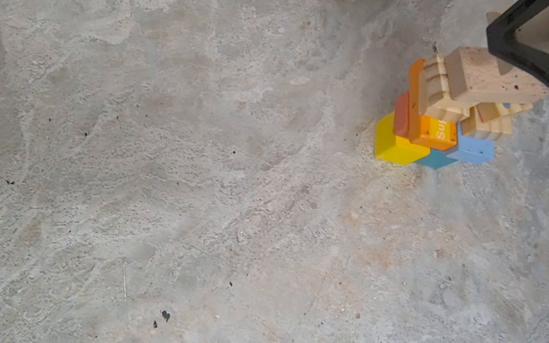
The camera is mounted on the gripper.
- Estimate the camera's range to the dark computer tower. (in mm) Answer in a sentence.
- I don't see the dark computer tower anywhere in the frame.
- Give the depth of the spot at column 146, row 90 relative to the camera. (in mm) Answer in a sentence.
- The spot at column 146, row 90 sits about 317 mm away.
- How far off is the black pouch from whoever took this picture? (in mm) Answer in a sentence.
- The camera can't see the black pouch from here.
- Estimate depth: the spot at column 232, row 243. (in mm) Tell me briefly.
- Estimated at 313 mm.
- Could you estimate how far the tower is from the camera? (in mm) Answer in a sentence.
- I'd say 317 mm.
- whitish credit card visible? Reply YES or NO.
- NO.
